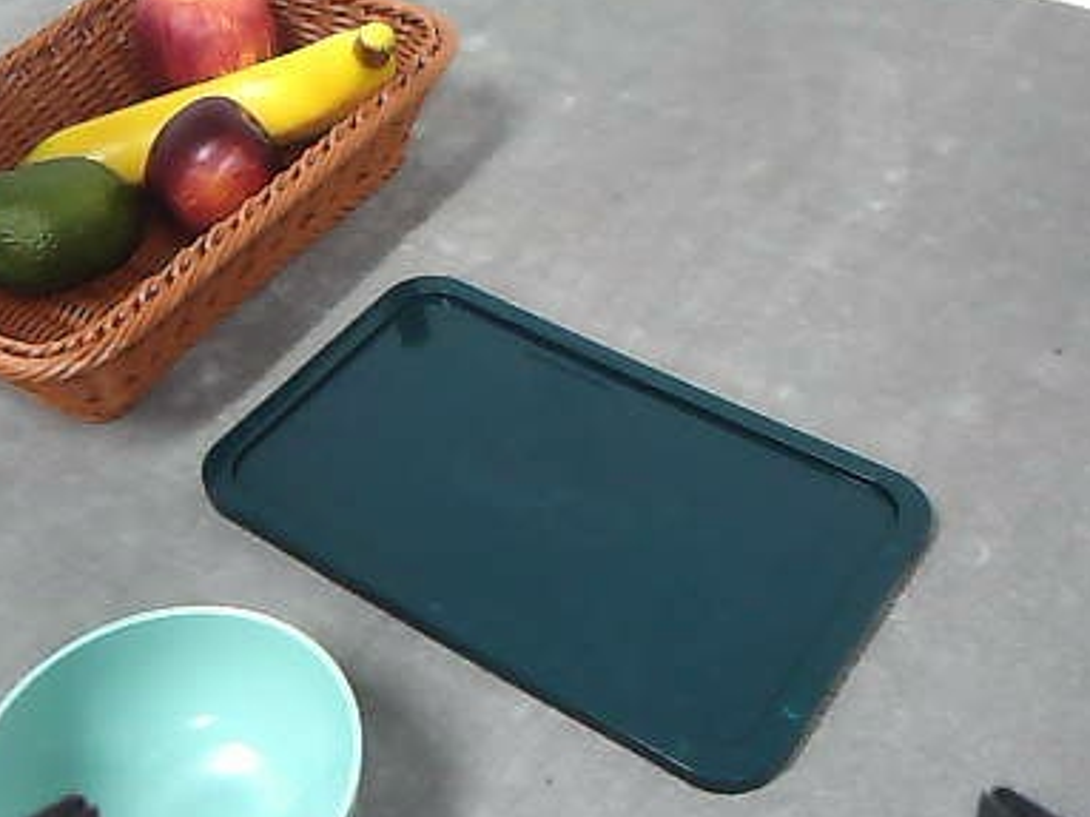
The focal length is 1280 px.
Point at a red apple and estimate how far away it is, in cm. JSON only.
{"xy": [200, 15], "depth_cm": 65.6}
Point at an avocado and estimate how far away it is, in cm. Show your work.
Location: (44, 217)
Endpoints: (45, 163), (45, 294)
Apparent span = 294 - 163 = 131 px
True span: about 5.9 cm
Distance = focal length * true span / apparent span = 1280 * 5.9 / 131 = 57.6 cm
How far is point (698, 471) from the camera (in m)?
0.526
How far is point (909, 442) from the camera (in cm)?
53.7
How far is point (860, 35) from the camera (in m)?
0.734
